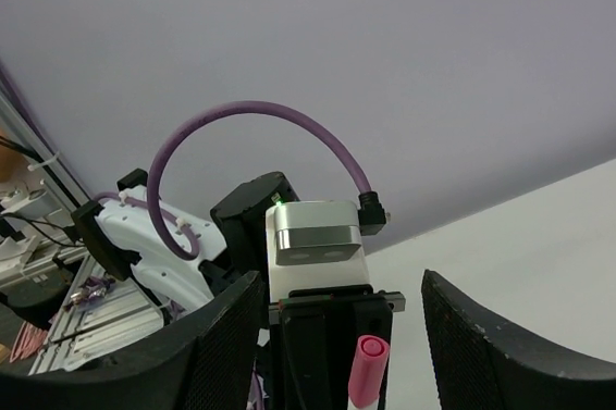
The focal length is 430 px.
For my lab report, what is the width of the red cap near [373, 348], in inches?
Answer:
0.5 inches
How far from the camera would you say the red cap near [373, 348] is, in inches?
Answer:
6.3 inches
